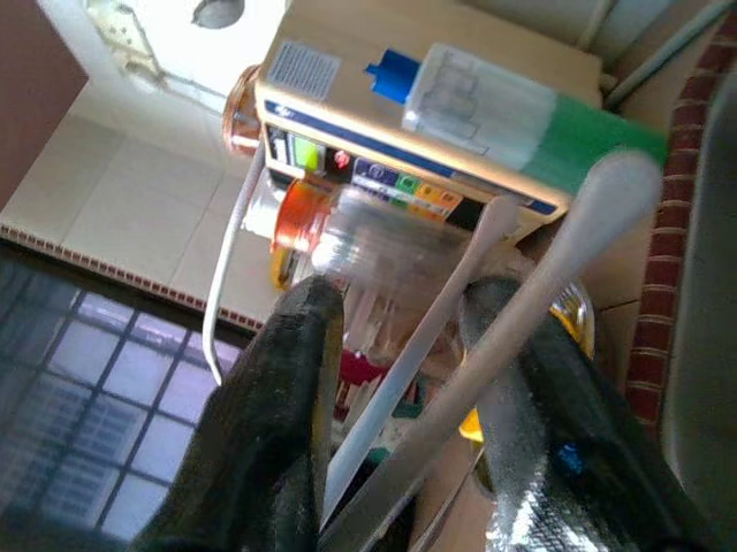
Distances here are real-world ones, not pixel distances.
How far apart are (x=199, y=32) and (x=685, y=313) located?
25.84 inches

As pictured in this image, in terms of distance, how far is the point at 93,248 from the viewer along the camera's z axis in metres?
1.00

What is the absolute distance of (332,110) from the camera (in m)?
0.35

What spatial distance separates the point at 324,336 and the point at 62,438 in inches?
50.31

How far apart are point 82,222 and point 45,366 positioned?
362 millimetres

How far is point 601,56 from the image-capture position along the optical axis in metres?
0.42

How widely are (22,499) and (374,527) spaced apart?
4.427ft

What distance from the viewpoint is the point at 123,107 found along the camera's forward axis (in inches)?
36.66

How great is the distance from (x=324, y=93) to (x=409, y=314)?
244 mm

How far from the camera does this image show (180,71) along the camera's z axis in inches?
29.30

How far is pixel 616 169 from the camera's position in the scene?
75mm

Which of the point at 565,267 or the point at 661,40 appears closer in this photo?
the point at 565,267

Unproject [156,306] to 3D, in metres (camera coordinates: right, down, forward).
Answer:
(-0.465, 0.083, 1.024)

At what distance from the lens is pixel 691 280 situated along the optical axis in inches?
10.36

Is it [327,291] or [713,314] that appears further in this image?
[713,314]

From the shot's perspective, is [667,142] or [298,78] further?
[298,78]

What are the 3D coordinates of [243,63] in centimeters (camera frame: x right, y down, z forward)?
(-17.6, -29.5, 66.5)

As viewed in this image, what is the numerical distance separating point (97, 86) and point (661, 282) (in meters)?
0.99

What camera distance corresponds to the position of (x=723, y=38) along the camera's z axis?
29.2 centimetres

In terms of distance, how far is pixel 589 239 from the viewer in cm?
7.4

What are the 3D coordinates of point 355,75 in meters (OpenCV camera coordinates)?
(-0.009, -0.150, 0.360)

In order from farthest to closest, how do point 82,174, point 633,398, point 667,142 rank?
point 82,174
point 667,142
point 633,398

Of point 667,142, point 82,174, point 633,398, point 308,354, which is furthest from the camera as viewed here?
point 82,174
